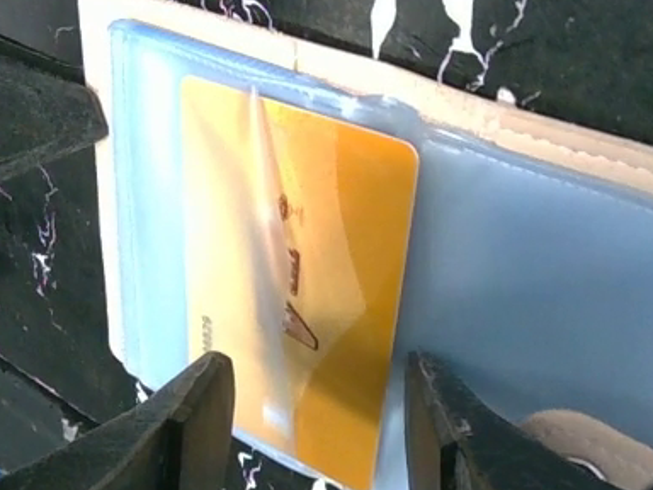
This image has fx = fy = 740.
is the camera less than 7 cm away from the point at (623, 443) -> no
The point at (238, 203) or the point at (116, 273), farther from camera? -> the point at (116, 273)
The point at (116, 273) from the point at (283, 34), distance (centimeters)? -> around 8.4 cm
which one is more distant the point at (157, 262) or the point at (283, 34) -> the point at (157, 262)
